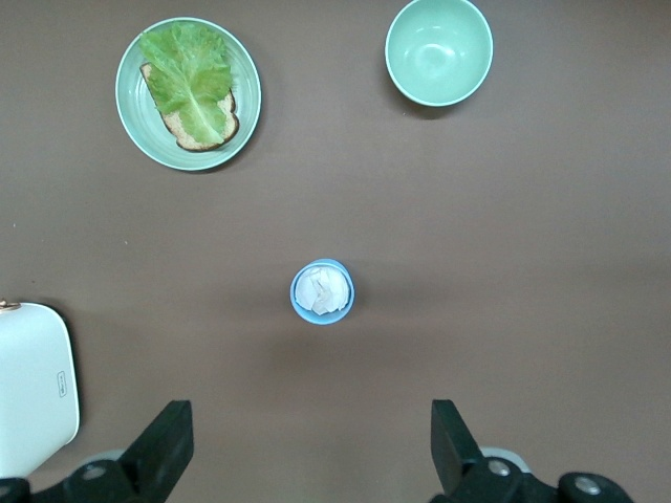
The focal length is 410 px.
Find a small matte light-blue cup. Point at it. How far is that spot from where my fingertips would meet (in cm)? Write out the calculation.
Where the fingertips would meet: pixel (313, 409), depth ≈ 16.4 cm
Small matte light-blue cup: pixel (327, 319), depth ≈ 51.7 cm
Ahead = object depth - fingertip depth = 51.7 - 16.4 = 35.3 cm
Right of the fingertips ≈ -0.4 cm
Down from the fingertips ≈ 1.8 cm
Straight-line distance = √(ahead² + right² + down²) = √(35.3² + (-0.4)² + 1.8²) = 35.3 cm
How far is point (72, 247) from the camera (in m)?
0.608
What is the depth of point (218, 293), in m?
0.612
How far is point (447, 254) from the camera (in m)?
0.594
